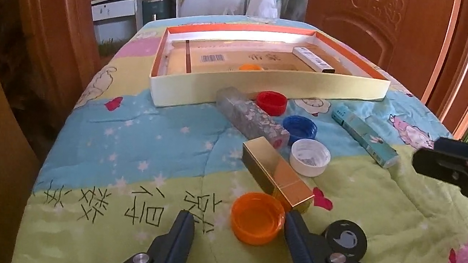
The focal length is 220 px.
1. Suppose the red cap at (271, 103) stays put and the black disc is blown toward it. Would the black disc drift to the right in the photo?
no
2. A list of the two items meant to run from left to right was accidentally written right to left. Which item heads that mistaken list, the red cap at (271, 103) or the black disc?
the black disc
